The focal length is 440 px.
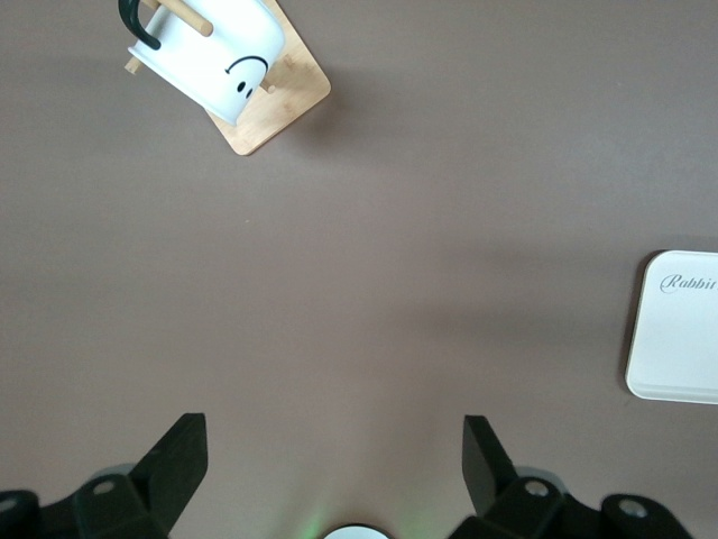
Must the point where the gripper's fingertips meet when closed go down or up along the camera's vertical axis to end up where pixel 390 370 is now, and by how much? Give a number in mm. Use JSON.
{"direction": "down", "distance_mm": 83}

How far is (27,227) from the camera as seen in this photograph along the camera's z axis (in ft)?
2.141

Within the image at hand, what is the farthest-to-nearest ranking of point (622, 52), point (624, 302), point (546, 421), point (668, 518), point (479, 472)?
point (546, 421) → point (624, 302) → point (622, 52) → point (479, 472) → point (668, 518)

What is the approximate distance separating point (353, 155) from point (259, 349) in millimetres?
322

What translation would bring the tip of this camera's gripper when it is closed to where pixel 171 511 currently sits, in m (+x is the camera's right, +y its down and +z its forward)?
(-0.044, 0.005, -0.043)

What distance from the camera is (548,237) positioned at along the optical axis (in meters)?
0.610

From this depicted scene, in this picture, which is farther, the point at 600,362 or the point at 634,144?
the point at 600,362

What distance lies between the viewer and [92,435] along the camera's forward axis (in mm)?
713

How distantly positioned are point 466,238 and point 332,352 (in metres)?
0.259

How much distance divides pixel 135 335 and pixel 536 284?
2.011ft

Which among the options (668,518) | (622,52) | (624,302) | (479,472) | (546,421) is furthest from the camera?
(546,421)

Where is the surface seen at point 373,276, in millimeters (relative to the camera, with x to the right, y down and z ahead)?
(15, 4, 635)

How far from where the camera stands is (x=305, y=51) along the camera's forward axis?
0.574 metres

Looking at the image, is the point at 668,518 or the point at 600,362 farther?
the point at 600,362

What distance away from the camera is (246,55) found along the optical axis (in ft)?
1.078

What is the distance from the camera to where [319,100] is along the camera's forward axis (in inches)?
23.06

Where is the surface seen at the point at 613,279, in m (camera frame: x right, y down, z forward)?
(0.357, 0.007, 0.615)

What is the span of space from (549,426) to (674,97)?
0.491 m

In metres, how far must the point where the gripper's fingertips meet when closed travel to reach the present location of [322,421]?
0.549

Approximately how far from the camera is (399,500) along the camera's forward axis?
70.2cm

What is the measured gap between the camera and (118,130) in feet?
2.029

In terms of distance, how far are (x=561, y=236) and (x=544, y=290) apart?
0.080m

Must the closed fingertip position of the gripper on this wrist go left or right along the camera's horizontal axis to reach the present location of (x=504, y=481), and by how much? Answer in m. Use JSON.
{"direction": "right", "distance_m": 0.048}

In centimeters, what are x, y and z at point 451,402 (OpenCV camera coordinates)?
(13.6, 19.6, 66.5)

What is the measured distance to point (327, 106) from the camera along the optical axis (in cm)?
59.5

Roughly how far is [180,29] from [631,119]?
558mm
